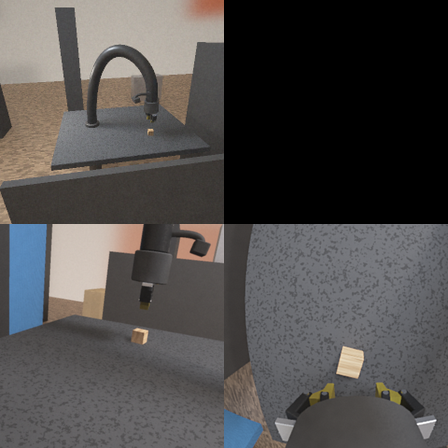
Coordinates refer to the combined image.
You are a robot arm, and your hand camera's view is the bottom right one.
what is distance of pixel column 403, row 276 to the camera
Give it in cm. 17.8 centimetres
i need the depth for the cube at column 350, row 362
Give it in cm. 18.8 centimetres
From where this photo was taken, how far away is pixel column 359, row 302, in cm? 19.5 centimetres
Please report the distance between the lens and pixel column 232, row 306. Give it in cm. 55.5 centimetres
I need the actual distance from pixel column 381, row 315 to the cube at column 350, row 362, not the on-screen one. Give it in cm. 7.2 centimetres
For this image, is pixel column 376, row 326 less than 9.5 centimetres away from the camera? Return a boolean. false
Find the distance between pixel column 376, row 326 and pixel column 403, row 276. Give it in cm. 7.5 centimetres
